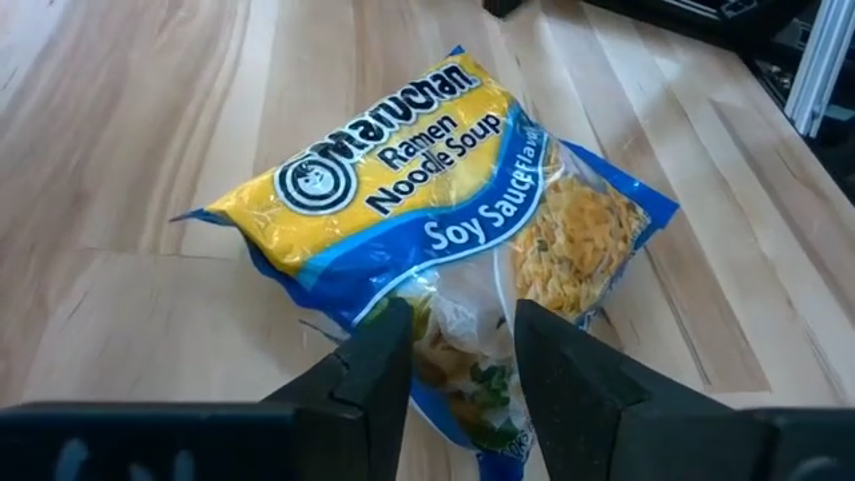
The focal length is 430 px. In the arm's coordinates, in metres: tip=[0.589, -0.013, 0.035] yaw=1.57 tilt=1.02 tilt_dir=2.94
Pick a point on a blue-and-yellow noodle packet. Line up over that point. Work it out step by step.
Blue-and-yellow noodle packet: at (441, 209)
Spot straight below the gripper: (469, 321)
Error right in the picture ≈ -0.007 m
Error up in the picture ≈ 0.033 m
Picture right, in the arm's axes = (cos(yaw), sin(yaw)) = (cos(1.57), sin(1.57)) = (0.001, 1.000)
Picture up, in the arm's axes = (-sin(yaw), cos(yaw)) = (-1.000, 0.001)
Move = error right × picture right + error up × picture up = -0.007 × (0.001, 1.000) + 0.033 × (-1.000, 0.001) = (-0.033, -0.007) m
New position = tip + move = (0.589, -0.013) + (-0.033, -0.007) = (0.556, -0.020) m
Length of the move = √((-0.033)² + (-0.007)²) = 0.034 m
Lined up already (within 0.02 m)? 0.034 ≥ 0.02, so no
